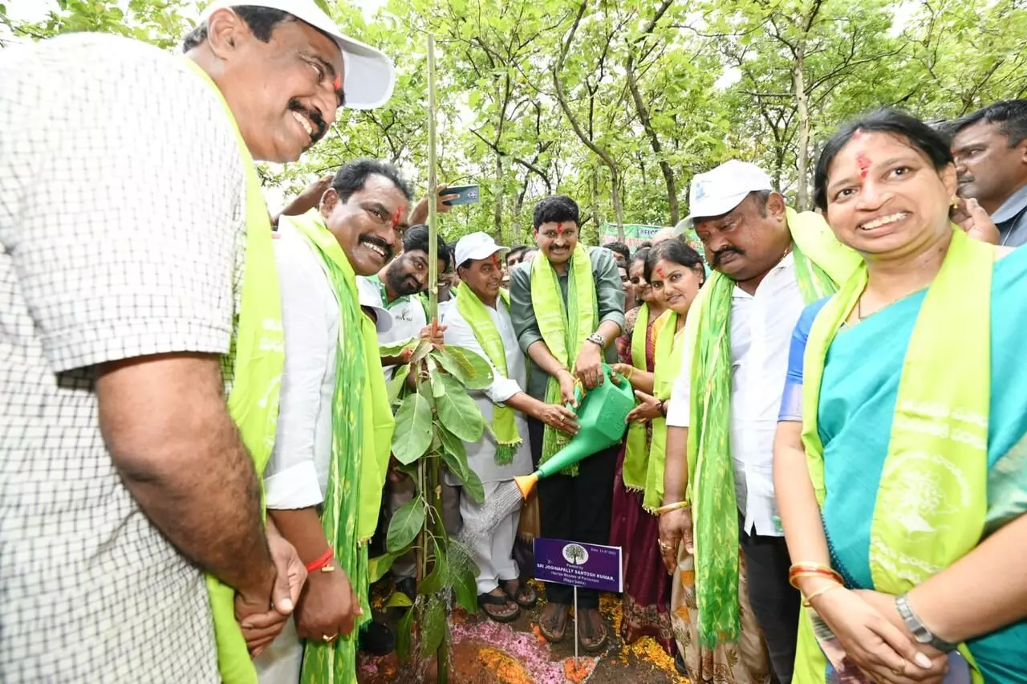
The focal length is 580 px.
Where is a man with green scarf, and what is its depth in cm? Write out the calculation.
Pixel: (563, 359)
Endpoints: (560, 198), (584, 648)
Span in pixels = √((584 − 560)² + (648 − 198)²) = 451 px
True span ≈ 177.1 cm
Distance from the camera = focal length × true span ÷ span in pixels = 580 × 177.1 ÷ 451 = 227.8 cm
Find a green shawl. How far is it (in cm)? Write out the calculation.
Pixel: (351, 447)
Endpoints: (314, 209), (351, 681)
Span in pixels = √((351 − 314)² + (681 − 209)²) = 473 px
True span ≈ 109.6 cm
Distance from the camera = focal length × true span ÷ span in pixels = 580 × 109.6 ÷ 473 = 134.4 cm
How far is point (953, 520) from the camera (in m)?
0.926
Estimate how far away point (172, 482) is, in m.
0.730
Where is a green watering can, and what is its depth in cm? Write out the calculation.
Pixel: (593, 425)
Endpoints: (526, 496), (630, 383)
Span in pixels = √((630 − 526)² + (496 − 383)²) = 154 px
True span ≈ 52.5 cm
Distance from the camera = focal length × true span ÷ span in pixels = 580 × 52.5 ÷ 154 = 197.7 cm
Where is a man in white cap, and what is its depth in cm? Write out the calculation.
Pixel: (503, 417)
Endpoints: (479, 232), (509, 620)
Span in pixels = √((509 − 479)² + (620 − 232)²) = 389 px
True span ≈ 155.7 cm
Distance from the camera = focal length × true span ÷ span in pixels = 580 × 155.7 ÷ 389 = 232.1 cm
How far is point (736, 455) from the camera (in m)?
1.553
